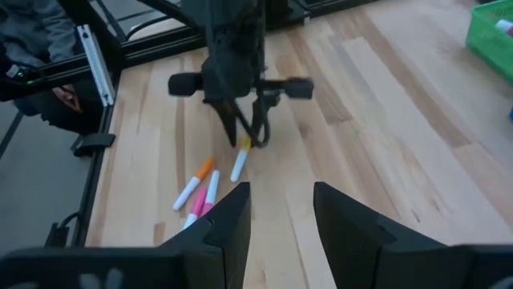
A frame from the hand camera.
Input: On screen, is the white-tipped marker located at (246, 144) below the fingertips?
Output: No.
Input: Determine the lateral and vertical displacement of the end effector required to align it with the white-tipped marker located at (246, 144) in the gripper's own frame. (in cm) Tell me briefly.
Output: Move the gripper 2.8 centimeters left and 7.9 centimeters down.
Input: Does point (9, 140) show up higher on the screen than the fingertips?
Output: Yes.
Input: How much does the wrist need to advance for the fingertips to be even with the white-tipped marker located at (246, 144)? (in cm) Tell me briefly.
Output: Close to 26.8 centimeters.
